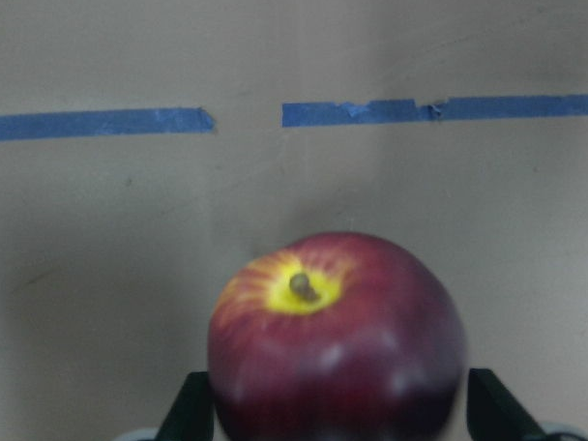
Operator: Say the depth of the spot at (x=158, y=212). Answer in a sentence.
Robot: The z-distance from the camera to the spot at (x=158, y=212) is 190 mm.
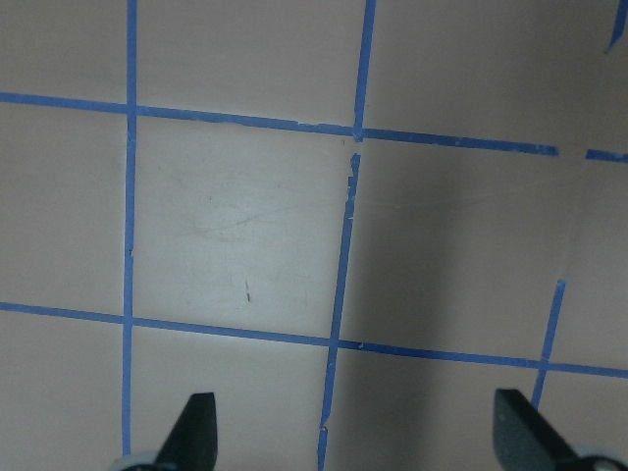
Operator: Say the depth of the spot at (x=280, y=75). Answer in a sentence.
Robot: The z-distance from the camera to the spot at (x=280, y=75) is 465 mm.
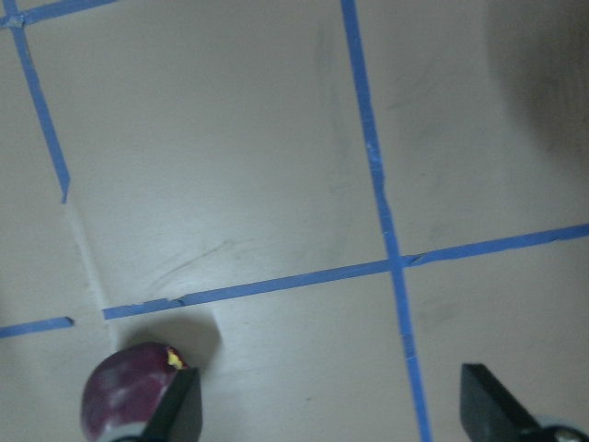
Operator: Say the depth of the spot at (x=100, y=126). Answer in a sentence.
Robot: The z-distance from the camera to the spot at (x=100, y=126) is 326 mm.
